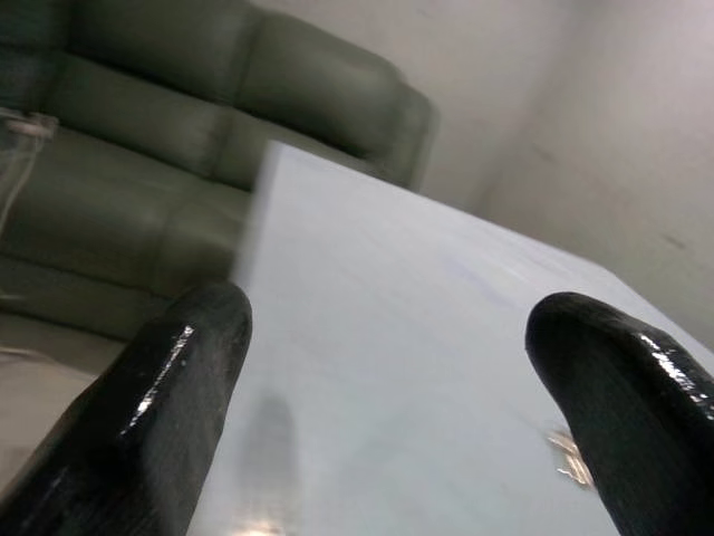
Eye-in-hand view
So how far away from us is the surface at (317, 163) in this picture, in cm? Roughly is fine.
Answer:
74
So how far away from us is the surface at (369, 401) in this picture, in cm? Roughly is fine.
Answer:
28
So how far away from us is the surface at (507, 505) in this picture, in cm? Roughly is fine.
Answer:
25
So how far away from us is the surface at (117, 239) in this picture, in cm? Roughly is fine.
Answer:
89
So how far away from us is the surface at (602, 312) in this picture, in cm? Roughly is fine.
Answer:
8
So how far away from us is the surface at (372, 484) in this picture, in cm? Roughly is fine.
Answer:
22
